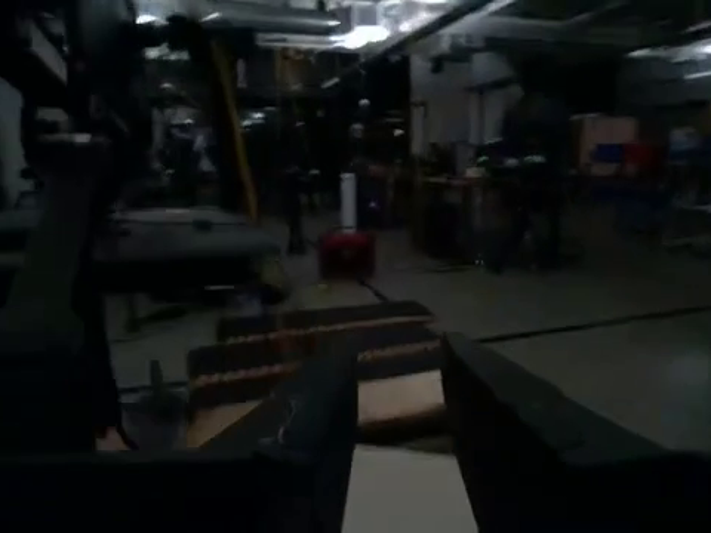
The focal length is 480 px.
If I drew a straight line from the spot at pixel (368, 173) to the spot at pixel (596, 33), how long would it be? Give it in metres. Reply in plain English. My estimate is 2.63 m.
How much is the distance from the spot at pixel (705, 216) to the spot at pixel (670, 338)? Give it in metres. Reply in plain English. 2.44 m
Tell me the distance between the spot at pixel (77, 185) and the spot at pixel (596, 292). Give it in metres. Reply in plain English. I get 3.88 m.
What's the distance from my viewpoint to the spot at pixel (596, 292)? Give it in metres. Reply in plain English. About 3.68 m from the camera.
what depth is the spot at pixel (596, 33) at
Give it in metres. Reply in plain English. I'd estimate 4.71 m.
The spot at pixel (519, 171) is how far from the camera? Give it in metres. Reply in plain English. The camera is 4.34 m from the spot at pixel (519, 171).
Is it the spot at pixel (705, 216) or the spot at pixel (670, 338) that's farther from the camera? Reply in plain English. The spot at pixel (705, 216) is farther.
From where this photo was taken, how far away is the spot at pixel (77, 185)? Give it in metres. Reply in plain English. Around 0.44 m.
